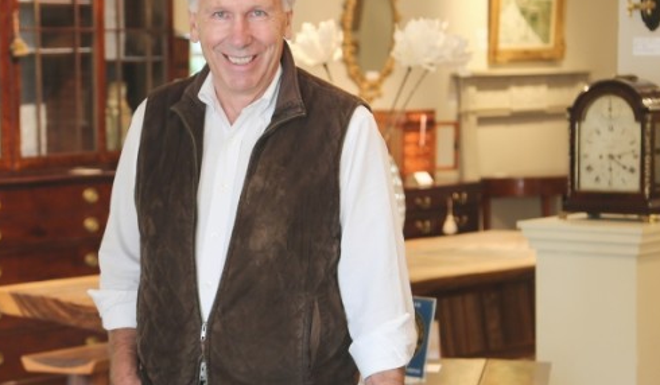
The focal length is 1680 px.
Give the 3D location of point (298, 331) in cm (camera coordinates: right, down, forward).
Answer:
(-4, 20, 237)

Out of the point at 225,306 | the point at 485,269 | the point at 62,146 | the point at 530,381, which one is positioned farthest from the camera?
the point at 62,146

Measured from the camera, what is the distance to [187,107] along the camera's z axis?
2488 millimetres

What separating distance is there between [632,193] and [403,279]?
241 centimetres

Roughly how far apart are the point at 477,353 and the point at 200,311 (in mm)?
4071

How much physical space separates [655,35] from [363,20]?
13.2 ft

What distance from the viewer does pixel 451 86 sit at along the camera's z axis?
9548 mm

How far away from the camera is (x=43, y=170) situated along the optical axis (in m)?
7.11

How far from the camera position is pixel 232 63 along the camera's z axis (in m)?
2.39

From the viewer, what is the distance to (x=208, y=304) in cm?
241

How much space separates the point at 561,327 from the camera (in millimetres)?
4753

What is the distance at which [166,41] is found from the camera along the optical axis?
7.62 m

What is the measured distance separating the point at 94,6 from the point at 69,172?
2.46 feet

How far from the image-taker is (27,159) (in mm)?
7060

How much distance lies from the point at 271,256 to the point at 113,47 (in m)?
5.15

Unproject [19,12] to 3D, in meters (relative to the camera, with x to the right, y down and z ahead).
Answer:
(-1.30, -0.75, 7.01)

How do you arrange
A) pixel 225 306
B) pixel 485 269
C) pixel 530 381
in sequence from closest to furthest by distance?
pixel 225 306
pixel 530 381
pixel 485 269

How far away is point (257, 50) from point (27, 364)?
10.5 ft

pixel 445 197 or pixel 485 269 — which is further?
pixel 445 197

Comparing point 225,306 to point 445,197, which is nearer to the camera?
point 225,306

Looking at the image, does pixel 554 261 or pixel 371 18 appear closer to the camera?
pixel 554 261

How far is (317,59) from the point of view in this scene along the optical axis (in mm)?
5497

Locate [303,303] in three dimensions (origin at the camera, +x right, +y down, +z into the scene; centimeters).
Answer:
(-4, 16, 238)
